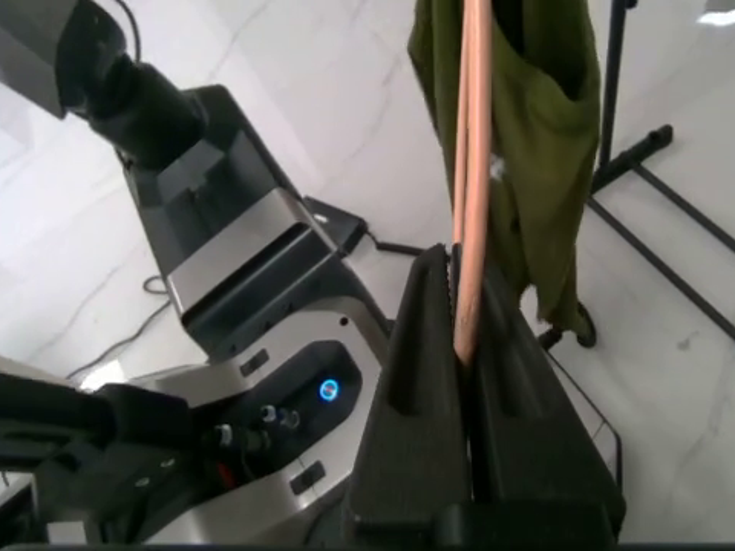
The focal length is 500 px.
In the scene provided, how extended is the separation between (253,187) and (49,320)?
136.7cm

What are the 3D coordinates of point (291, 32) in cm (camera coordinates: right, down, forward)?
(-26.5, -86.5, 177.8)

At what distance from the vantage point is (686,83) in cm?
117.0

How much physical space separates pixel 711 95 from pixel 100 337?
1723 mm

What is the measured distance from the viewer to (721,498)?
2.555 feet

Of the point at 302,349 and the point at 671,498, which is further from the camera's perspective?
the point at 671,498

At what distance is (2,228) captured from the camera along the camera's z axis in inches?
72.96

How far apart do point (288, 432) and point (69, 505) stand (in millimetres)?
144

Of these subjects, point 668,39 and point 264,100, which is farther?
point 264,100

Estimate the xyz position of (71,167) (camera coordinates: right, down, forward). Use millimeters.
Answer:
(-1060, -389, 1858)

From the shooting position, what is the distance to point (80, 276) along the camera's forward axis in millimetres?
1577

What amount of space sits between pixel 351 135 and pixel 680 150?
0.863 m

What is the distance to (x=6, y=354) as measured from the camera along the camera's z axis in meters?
1.540

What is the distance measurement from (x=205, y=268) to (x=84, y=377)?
1.154m

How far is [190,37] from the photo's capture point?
78.87 inches

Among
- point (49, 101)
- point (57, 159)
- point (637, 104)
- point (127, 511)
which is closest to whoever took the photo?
point (127, 511)

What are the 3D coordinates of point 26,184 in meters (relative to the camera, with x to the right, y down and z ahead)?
(-1.256, -0.338, 1.924)

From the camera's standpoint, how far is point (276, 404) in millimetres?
398

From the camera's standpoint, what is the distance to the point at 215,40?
193.0 cm

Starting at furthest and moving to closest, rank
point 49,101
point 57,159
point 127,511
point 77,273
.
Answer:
point 57,159 → point 77,273 → point 49,101 → point 127,511

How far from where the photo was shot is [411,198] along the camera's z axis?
4.175ft

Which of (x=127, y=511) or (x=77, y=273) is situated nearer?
(x=127, y=511)

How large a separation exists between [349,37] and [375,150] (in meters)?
0.526
